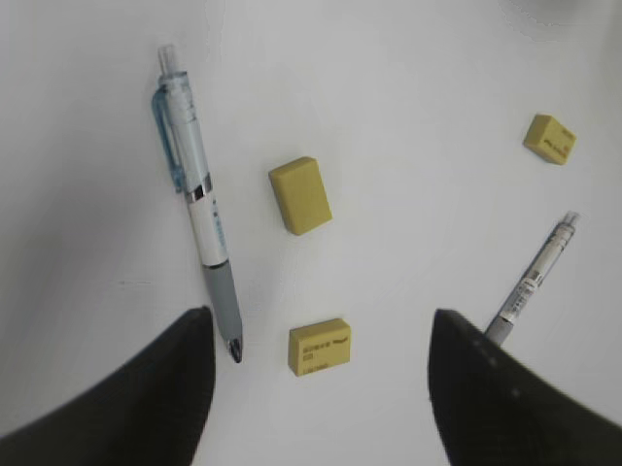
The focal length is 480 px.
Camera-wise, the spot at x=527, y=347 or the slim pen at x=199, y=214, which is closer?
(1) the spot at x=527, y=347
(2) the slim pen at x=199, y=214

(2)

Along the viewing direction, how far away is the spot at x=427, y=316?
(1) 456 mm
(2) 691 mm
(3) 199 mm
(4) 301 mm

(4)

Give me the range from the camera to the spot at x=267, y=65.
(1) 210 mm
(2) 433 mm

(1)

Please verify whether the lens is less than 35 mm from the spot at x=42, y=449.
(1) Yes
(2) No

(2)

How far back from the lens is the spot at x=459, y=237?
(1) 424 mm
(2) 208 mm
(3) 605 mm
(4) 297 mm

(4)

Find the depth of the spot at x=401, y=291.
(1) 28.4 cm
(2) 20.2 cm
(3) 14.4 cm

(1)

